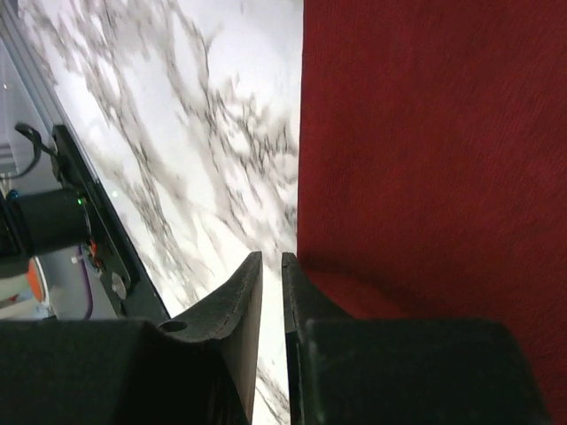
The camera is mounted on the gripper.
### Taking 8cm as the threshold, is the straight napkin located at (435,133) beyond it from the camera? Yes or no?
Yes.

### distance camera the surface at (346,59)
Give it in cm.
It's roughly 12.4cm from the lens.

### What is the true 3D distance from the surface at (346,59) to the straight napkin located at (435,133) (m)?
roughly 0.041m

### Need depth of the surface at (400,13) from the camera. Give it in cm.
Approximately 10.9cm.

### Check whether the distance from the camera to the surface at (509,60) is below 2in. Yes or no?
No.

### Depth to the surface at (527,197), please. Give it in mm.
It's roughly 99mm from the lens.

